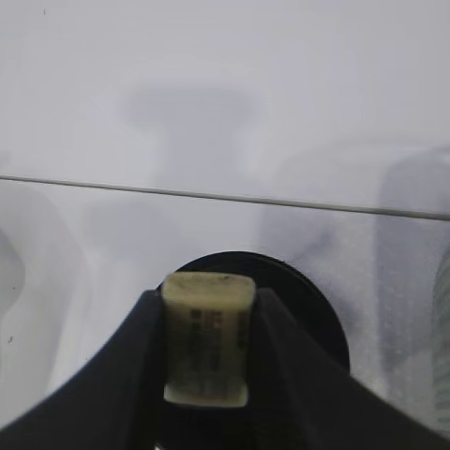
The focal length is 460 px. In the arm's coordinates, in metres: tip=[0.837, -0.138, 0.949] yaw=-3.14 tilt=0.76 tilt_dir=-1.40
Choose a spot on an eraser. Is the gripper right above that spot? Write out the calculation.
Eraser: at (207, 337)
Going straight down, the gripper lands at: (204, 302)
Gap right in the picture: about 0.002 m
Gap up in the picture: about -0.009 m
Picture right, in the arm's axes = (cos(yaw), sin(yaw)) = (cos(-3.14), sin(-3.14)) = (-1.000, -0.002)
Picture up, in the arm's axes = (-sin(yaw), cos(yaw)) = (0.002, -1.000)
Move = gap right * picture right + gap up * picture up = 0.002 * (-1.000, -0.002) + (-0.009) * (0.002, -1.000) = (-0.002, 0.009) m
New position = tip + move = (0.837, -0.138) + (-0.002, 0.009) = (0.835, -0.129) m
Distance to move = sqrt((-0.002)^2 + 0.009^2) = 0.009 m
Lined up (within 0.02 m)? 0.009 < 0.02, so yes
